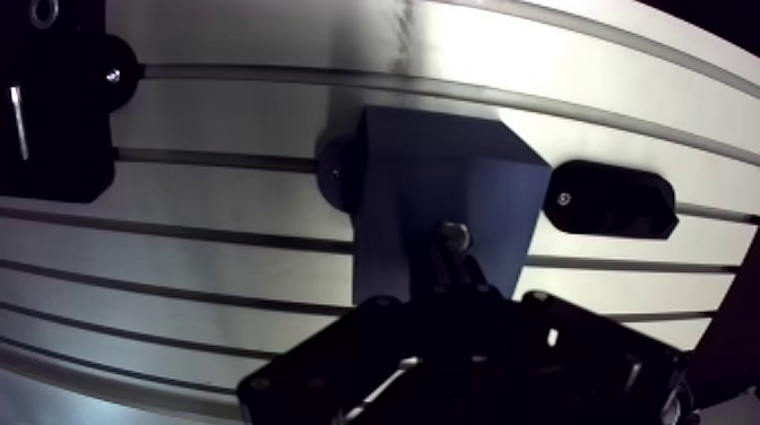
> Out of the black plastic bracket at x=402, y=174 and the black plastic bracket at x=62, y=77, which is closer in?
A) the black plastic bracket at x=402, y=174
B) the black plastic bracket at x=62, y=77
A) the black plastic bracket at x=402, y=174
